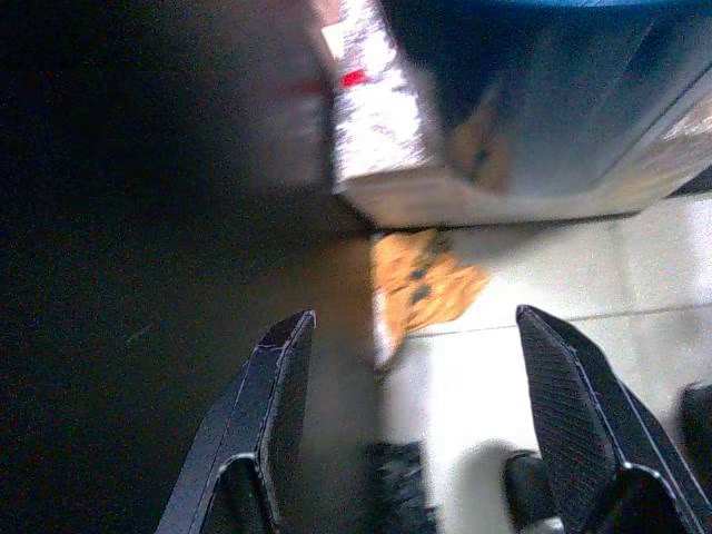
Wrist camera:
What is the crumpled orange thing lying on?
It is lying on the pale tiled floor.
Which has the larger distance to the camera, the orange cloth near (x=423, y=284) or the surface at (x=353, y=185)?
the orange cloth near (x=423, y=284)
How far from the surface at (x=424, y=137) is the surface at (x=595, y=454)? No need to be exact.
35 cm
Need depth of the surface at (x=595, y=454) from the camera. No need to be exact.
7 cm
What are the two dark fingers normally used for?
They are used for grasping and holding objects.
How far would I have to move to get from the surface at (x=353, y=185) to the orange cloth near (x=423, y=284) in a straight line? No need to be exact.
22 cm
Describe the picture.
Two dark gripper fingers reach down toward a pale tiled floor, where a crumpled orange cloth-like item with dark spots lies beside a large dark surface and below a shiny silver and blue object.
